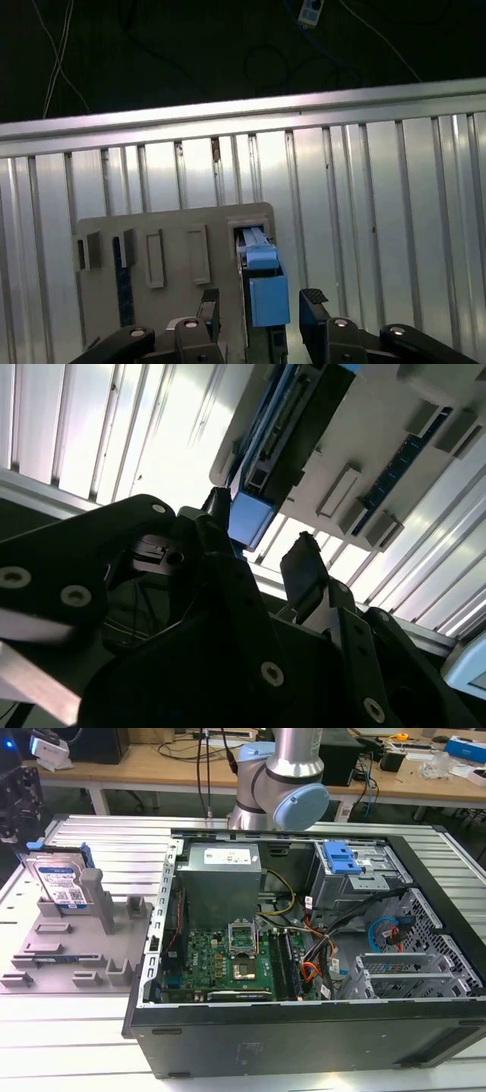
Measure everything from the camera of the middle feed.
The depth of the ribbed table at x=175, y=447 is 29.5cm.
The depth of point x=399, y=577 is 37.5cm.
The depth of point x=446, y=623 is 41.3cm.
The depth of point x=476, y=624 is 41.3cm.
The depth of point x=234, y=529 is 16.0cm.
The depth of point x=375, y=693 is 7.2cm.
